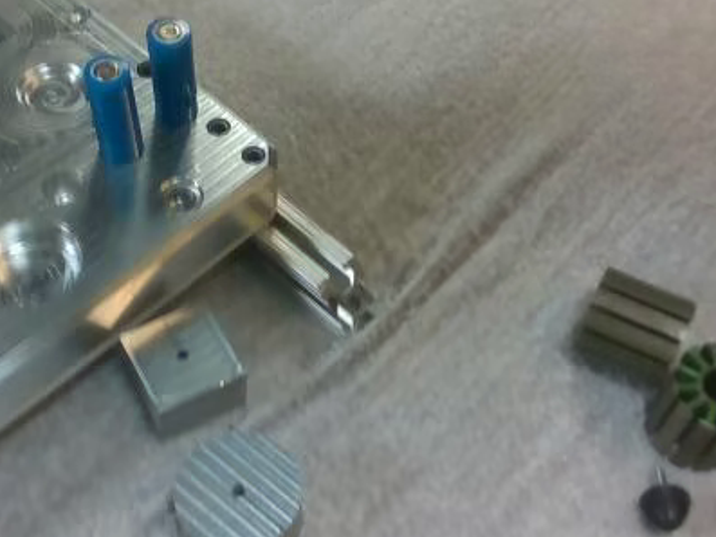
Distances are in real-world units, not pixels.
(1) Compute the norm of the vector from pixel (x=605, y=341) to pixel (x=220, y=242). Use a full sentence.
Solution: The segment joining pixel (x=605, y=341) and pixel (x=220, y=242) has a length of 16.9 cm.
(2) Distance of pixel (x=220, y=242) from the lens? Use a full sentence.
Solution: Looking through the camera, pixel (x=220, y=242) is about 47.2 cm away.
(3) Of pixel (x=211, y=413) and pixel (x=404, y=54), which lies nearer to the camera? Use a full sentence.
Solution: In the depth comparison of pixel (x=211, y=413) and pixel (x=404, y=54), the closer one is pixel (x=211, y=413).
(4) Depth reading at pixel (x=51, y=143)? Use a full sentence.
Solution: Pixel (x=51, y=143) is at a depth of 46.6 cm.
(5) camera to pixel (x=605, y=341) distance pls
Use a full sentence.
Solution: The camera sees pixel (x=605, y=341) at a depth of 46.6 cm.
